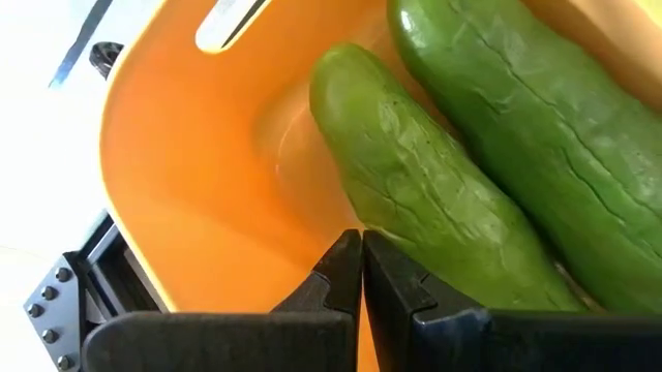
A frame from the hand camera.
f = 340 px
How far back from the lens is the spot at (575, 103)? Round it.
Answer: Approximately 9 cm.
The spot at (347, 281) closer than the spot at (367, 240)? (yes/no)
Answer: yes
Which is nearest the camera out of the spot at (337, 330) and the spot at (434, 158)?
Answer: The spot at (337, 330) is the nearer one.
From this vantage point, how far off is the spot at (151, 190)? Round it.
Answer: It's 12 cm away.
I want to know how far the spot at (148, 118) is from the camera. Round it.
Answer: Close to 11 cm.
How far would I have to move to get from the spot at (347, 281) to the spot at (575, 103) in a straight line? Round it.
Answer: About 8 cm.
